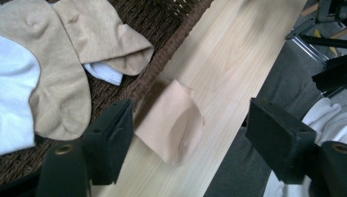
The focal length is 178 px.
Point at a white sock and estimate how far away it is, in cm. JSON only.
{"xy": [15, 102], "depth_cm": 18.6}
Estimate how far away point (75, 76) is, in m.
0.21
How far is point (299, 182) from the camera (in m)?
0.07
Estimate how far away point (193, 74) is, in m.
0.27
